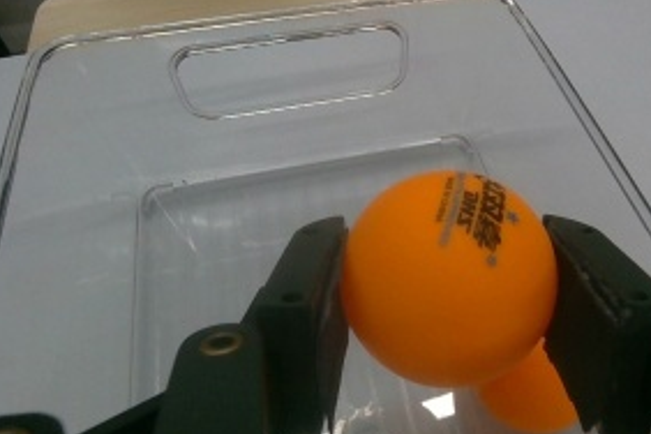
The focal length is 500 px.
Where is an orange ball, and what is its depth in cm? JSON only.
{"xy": [449, 278], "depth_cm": 7.1}
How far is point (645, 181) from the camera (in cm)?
23.3
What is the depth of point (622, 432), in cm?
6.8
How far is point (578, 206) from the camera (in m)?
0.224
